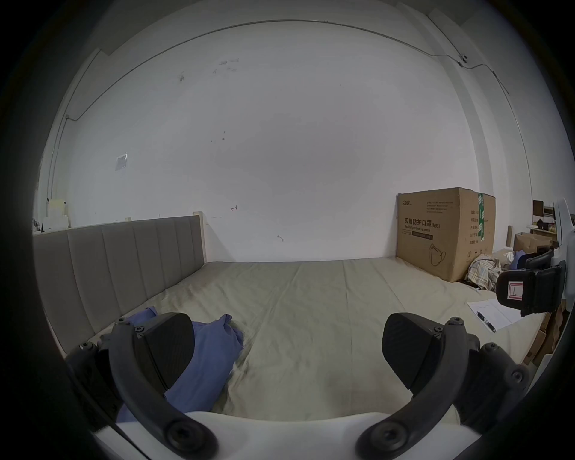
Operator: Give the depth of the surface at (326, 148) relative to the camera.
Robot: 1.125 m
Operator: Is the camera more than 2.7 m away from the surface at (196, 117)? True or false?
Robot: False
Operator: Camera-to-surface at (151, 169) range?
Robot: 1.170 m
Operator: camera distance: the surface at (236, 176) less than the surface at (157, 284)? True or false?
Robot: False
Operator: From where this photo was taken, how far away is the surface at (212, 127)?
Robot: 1.122 m
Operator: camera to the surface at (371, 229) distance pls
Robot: 1.189 m
